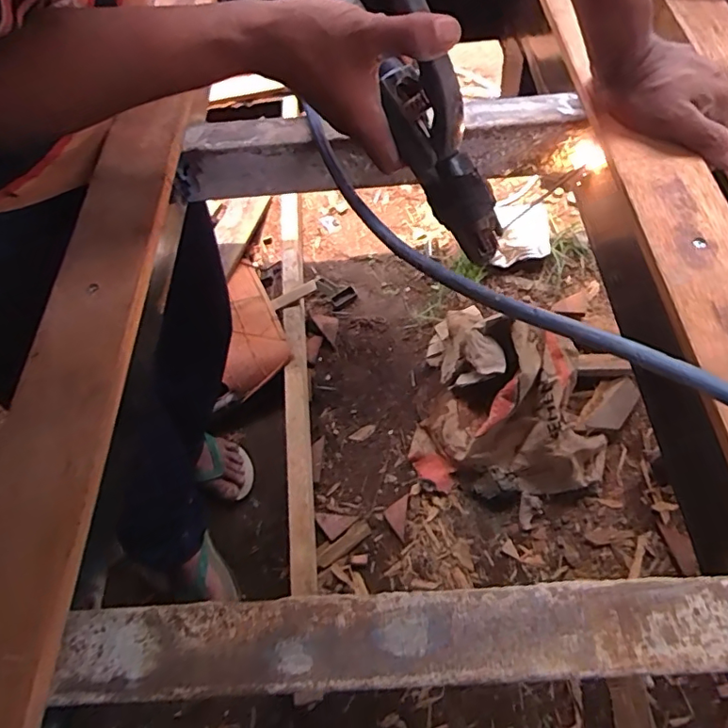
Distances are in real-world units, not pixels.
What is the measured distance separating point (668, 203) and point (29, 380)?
437 millimetres

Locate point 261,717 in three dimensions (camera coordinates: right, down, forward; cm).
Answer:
(-16.3, 56.0, 88.0)

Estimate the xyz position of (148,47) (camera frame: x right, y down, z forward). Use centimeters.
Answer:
(-13.8, -20.3, 32.9)

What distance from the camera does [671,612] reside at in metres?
0.257

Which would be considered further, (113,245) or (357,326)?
(357,326)

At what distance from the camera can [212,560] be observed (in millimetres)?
945

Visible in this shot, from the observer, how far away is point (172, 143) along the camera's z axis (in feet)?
1.406

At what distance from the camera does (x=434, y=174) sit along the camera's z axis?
0.375m

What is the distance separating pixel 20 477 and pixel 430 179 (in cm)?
32.1

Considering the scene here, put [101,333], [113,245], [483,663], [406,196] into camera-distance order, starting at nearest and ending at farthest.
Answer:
[483,663] → [101,333] → [113,245] → [406,196]

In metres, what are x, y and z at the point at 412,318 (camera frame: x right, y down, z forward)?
(0.107, -0.101, 1.158)

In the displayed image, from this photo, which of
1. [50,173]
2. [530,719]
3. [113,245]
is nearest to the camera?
[113,245]

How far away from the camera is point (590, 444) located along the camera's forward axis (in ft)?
3.003

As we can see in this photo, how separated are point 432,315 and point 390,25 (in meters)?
0.857

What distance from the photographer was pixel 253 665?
0.844 ft

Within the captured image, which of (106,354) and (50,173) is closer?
(106,354)

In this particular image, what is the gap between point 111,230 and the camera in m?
0.385

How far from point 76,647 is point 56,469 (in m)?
0.090

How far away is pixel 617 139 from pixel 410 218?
89.8 cm

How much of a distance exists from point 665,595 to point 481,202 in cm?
26.2

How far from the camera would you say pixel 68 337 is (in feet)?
1.111

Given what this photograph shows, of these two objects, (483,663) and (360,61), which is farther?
(360,61)

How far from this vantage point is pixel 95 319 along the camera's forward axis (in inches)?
13.45
